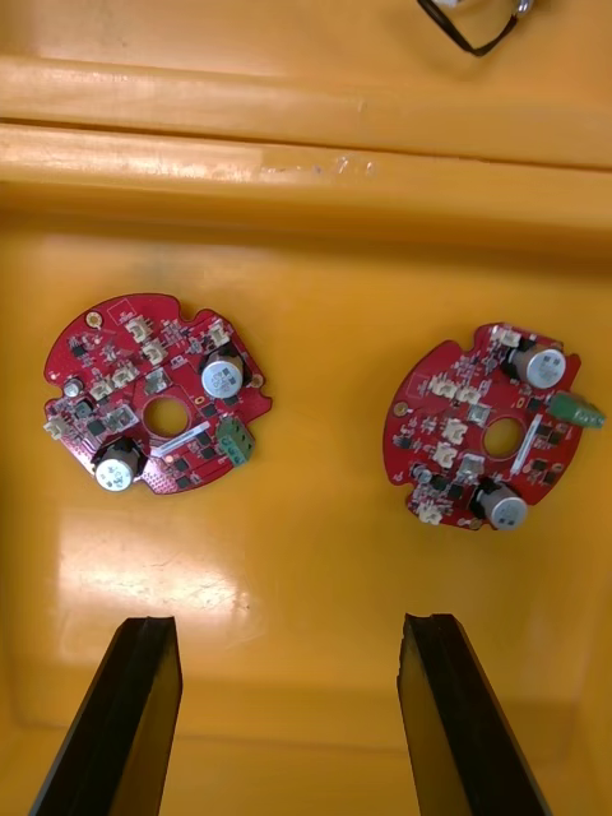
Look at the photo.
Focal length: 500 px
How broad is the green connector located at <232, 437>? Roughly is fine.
2 cm.
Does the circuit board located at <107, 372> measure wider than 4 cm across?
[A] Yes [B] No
[A]
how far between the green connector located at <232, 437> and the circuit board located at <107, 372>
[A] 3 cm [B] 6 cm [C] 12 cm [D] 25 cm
[B]
